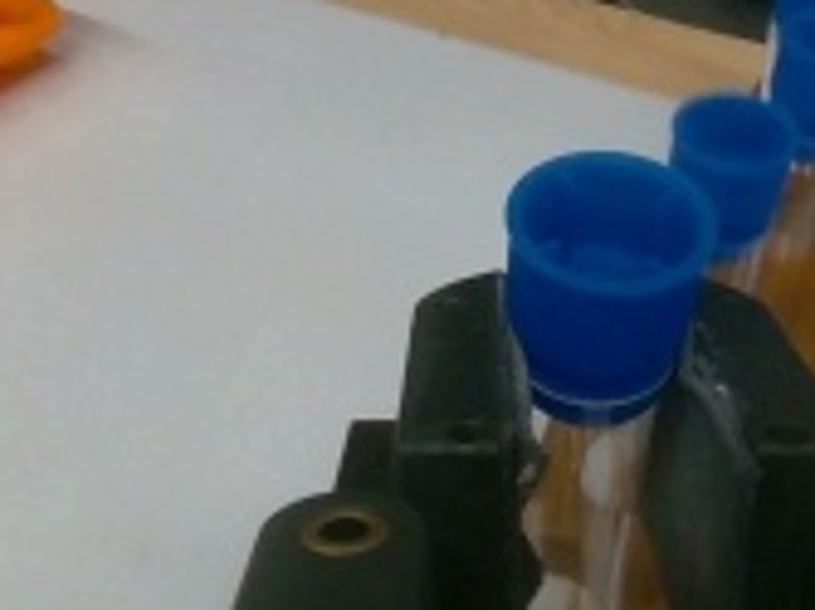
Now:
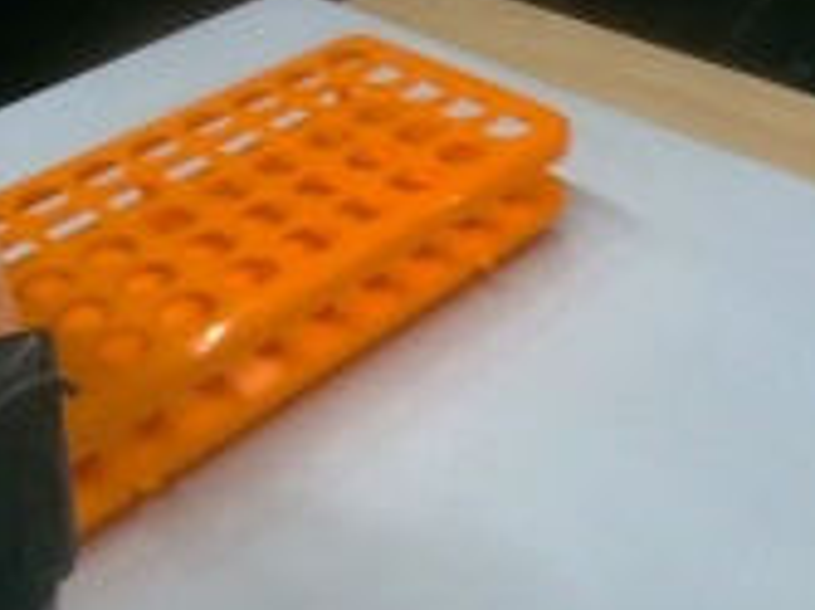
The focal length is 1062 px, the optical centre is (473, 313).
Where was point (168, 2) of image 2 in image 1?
out of view
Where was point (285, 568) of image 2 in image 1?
out of view
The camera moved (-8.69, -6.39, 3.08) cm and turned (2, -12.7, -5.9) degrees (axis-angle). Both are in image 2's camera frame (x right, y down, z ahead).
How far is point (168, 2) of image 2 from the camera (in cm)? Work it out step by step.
In image 1: out of view, so can't triangulate
Estimated depth ≈ 128.8 cm
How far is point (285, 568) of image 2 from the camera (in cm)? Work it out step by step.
In image 1: out of view, so can't triangulate
Estimated depth ≈ 29.2 cm
